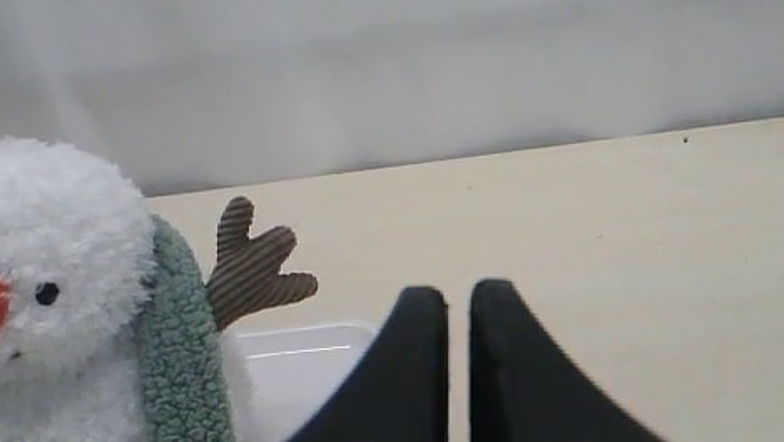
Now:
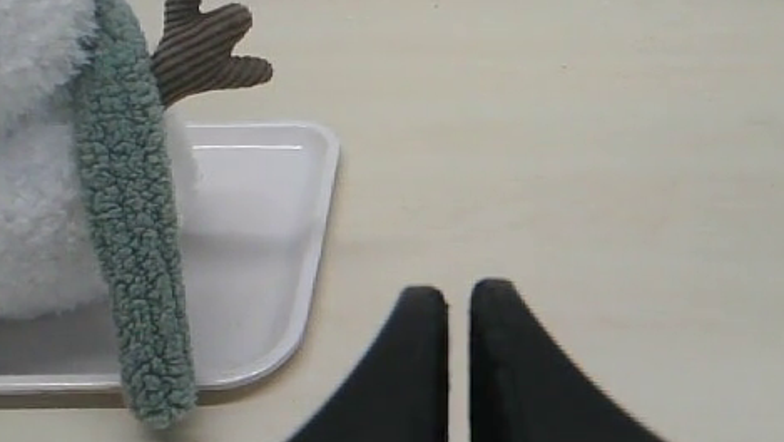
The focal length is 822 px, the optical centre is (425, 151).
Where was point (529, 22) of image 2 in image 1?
[560, 196]
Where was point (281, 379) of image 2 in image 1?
out of view
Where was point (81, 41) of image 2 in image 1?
[142, 280]
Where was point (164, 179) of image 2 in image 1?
[222, 406]
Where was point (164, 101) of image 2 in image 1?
[219, 326]
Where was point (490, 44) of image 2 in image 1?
[525, 221]
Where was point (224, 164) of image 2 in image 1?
[279, 372]
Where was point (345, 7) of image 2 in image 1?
[383, 199]
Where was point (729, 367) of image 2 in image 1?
out of view
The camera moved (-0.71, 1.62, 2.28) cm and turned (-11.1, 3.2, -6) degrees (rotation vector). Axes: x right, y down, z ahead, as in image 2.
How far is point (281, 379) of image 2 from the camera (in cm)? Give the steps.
In image 1: out of view, so can't triangulate
Depth ≈ 34.5 cm
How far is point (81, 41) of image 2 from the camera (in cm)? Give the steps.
In image 1: (142, 280)
Lens distortion: small
Corrected for the turn = (142, 280) rotated by (11.1, -3.2, 6) degrees = (88, 88)
Parallax in y = 88 − 41 = 47 px
Pixels from centre = 88 − 151 = -63 px
Depth = (focal length × move down − pixels from centre × move ahead) / parallax = (822 × 1.62 − (-63) × 2.28) / 47 = (1331.64 − (-143.64)) / 47 = 1475.28 / 47 = 31.4 cm
